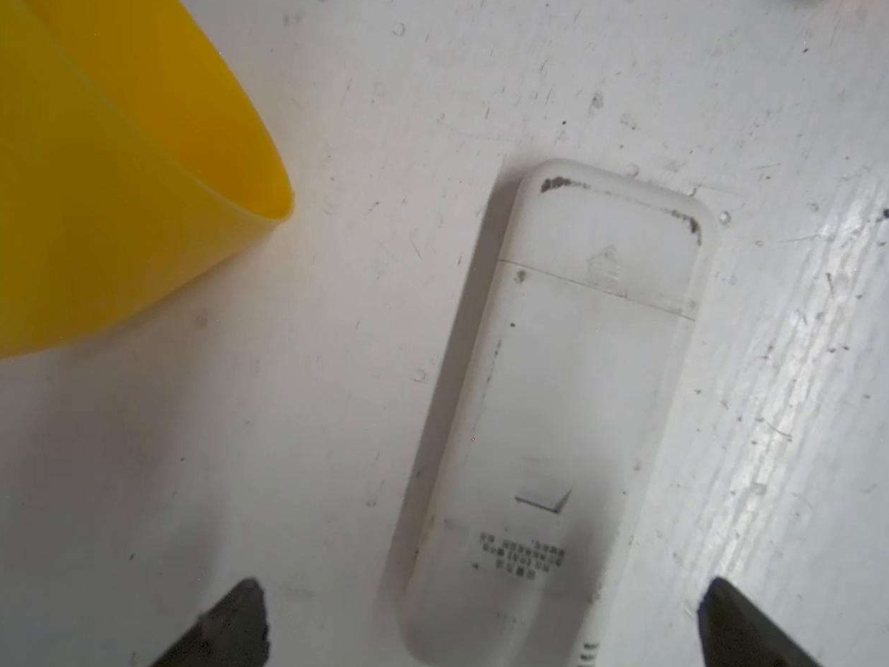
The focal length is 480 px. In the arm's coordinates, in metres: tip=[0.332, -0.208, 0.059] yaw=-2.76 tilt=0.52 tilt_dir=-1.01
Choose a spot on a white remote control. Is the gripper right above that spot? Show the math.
White remote control: pixel (592, 306)
Going straight down, the gripper lands at: (486, 538)
Gap right in the picture ≈ 0.028 m
Gap up in the picture ≈ 0.057 m
Picture right, in the arm's axes = (cos(yaw), sin(yaw)) = (cos(-2.76), sin(-2.76)) = (-0.928, -0.372)
Picture up, in the arm's axes = (-sin(yaw), cos(yaw)) = (0.372, -0.928)
Move = gap right × picture right + gap up × picture up = 0.028 × (-0.928, -0.372) + 0.057 × (0.372, -0.928) = (-0.005, -0.063) m
Target = tip + move = (0.332, -0.208) + (-0.005, -0.063) = (0.327, -0.271) m
Distance to move = √((-0.005)² + (-0.063)²) = 0.063 m
Lined up (within 0.02 m)? 0.063 ≥ 0.02, so no
